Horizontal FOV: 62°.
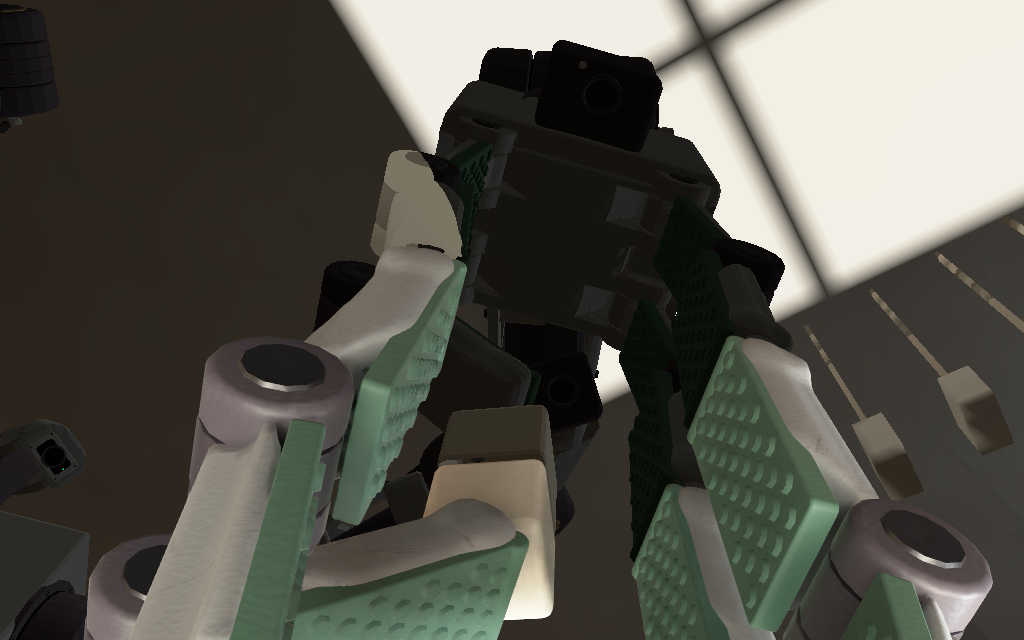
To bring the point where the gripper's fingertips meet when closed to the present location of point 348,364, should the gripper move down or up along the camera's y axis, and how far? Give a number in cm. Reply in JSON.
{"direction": "up", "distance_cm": 2.0}

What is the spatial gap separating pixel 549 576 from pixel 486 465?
0.022 meters

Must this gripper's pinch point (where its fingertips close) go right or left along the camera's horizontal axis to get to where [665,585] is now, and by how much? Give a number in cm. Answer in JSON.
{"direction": "right", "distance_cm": 1.9}

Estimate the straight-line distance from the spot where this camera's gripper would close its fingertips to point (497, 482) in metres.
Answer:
0.015

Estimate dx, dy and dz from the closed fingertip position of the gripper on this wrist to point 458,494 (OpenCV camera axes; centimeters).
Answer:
(-1.5, 0.4, 1.0)

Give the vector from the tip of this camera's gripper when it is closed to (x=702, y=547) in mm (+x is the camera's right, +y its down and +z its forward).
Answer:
(24, 11, 2)

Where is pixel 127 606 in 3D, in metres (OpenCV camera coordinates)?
(-0.043, 0.032, 0.096)

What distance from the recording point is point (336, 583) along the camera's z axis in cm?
10.9

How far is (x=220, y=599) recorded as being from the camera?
0.063 meters

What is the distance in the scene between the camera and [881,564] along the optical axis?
91mm

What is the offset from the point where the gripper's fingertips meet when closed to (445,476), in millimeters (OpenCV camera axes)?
(-18, 2, 16)

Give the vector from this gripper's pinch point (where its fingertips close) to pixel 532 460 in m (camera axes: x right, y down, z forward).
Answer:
(-0.002, 0.000, 0.017)

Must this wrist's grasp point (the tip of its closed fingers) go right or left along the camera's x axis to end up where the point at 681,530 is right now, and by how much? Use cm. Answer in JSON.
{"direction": "right", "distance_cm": 2.2}

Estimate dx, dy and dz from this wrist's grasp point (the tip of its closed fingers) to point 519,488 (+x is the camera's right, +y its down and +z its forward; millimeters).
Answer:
(-5, 3, 10)

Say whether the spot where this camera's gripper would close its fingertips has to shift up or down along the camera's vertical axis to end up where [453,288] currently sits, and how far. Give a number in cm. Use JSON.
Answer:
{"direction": "up", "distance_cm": 3.0}

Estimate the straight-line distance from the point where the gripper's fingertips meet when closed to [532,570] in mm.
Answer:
16

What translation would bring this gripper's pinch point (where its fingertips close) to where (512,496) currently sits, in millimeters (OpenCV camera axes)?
(-6, 4, 8)

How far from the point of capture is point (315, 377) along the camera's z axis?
0.091 m
